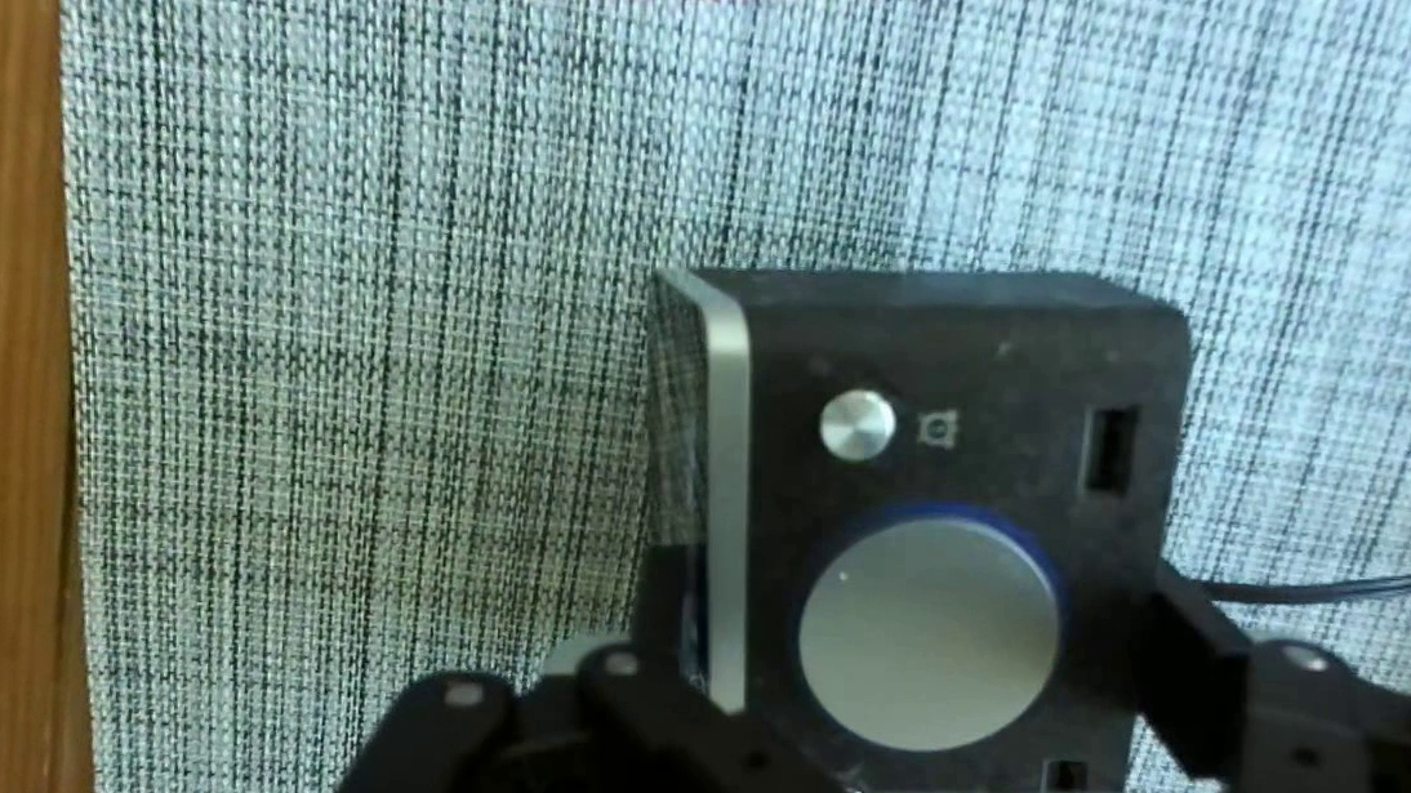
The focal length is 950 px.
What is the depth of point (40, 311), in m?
0.192
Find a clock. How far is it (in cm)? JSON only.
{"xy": [966, 341], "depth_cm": 13.3}
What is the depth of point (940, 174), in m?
0.192
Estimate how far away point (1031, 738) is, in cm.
15.0
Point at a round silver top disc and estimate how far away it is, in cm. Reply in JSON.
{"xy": [931, 632], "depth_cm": 14.3}
